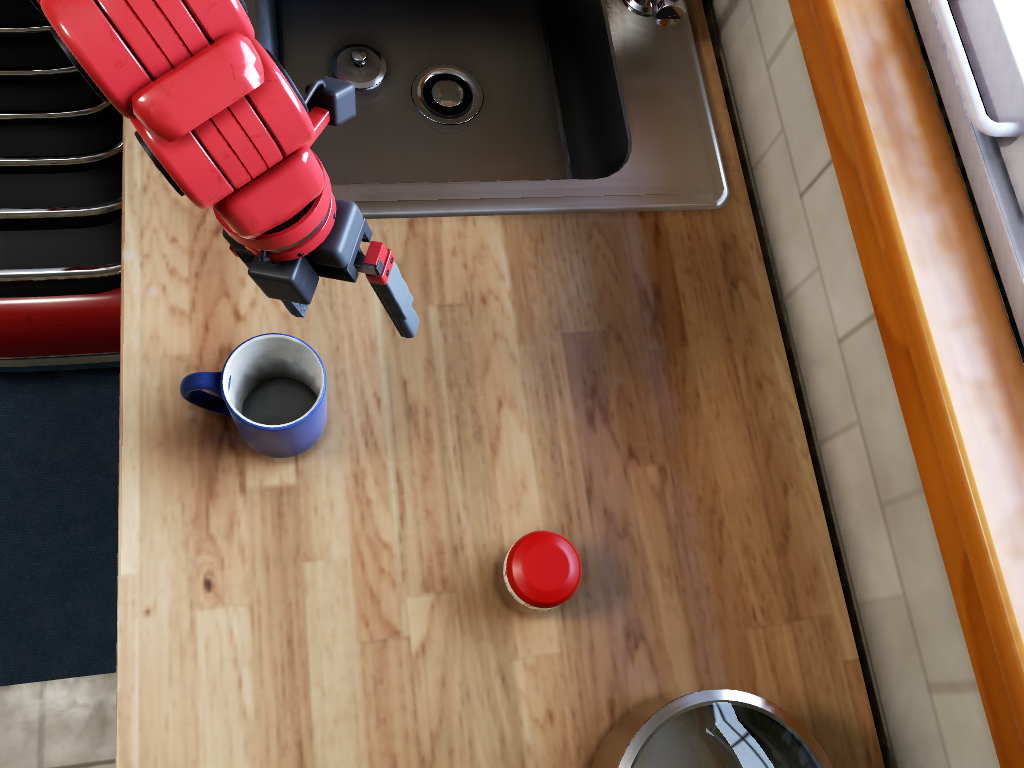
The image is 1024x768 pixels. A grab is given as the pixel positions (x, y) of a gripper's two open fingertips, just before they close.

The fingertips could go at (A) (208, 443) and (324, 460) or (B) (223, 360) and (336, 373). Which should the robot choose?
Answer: B

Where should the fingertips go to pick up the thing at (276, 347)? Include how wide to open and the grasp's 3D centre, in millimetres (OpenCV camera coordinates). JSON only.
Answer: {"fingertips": [[229, 429], [333, 405]], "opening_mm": 90, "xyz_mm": [-200, 29, 784]}

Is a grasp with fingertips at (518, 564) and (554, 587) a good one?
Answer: No

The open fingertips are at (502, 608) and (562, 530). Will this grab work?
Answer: Yes

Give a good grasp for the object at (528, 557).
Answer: [[509, 531], [566, 615]]

